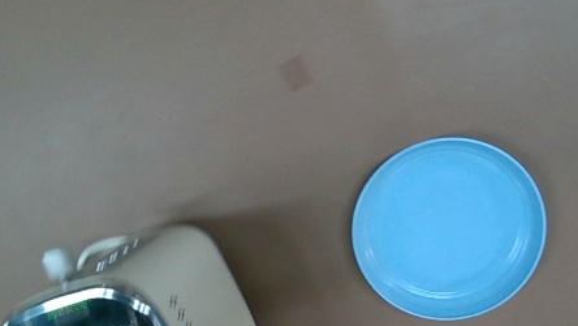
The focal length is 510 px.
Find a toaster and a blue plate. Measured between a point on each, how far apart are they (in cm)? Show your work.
Toaster: at (147, 320), depth ~ 40.1 cm
Blue plate: at (449, 222), depth ~ 53.8 cm
Difference in the image plane ~ 28.2 cm
Depth difference = 53.8 - 40.1 = 13.7 cm
Total distance = sqrt(difference in the image plane**2 + depth difference**2) = sqrt(28.2**2 + 13.7**2) = 31.4 cm
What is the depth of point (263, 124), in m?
0.532
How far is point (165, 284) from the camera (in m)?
0.436
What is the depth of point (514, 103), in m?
0.509
